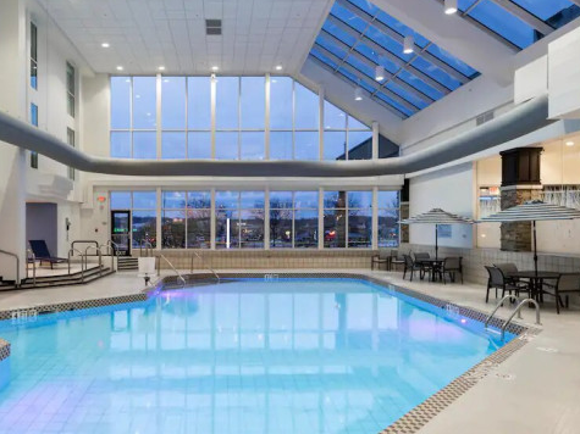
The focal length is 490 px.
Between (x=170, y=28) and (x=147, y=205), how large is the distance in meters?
6.50

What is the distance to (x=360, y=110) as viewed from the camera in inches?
714

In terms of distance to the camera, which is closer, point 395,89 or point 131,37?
point 131,37

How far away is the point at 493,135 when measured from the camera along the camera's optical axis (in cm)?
947

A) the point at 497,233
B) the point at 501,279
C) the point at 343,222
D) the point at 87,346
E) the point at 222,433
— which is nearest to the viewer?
the point at 222,433

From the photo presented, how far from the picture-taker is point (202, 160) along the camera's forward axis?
14.8 meters

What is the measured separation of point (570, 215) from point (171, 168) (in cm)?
1019

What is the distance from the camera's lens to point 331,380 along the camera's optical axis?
571cm

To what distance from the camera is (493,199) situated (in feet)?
42.6

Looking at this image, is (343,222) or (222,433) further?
(343,222)

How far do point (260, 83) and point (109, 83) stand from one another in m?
5.44

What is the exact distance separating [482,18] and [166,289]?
943 cm

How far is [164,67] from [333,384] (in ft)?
45.0

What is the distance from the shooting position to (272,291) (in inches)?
493

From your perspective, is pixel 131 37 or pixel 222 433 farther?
pixel 131 37

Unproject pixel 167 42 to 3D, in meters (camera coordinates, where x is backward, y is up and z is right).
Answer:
(-14.03, 5.12, -3.58)

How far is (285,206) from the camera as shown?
17.9 meters

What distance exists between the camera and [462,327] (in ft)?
29.2

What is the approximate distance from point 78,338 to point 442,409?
5119 mm

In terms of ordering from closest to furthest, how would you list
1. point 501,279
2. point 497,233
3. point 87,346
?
point 87,346 → point 501,279 → point 497,233

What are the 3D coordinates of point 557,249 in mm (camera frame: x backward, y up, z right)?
(-10522, -626, 5083)

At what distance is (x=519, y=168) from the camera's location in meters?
11.1

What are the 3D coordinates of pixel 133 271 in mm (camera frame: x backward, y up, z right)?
(-14903, -1702, -4894)
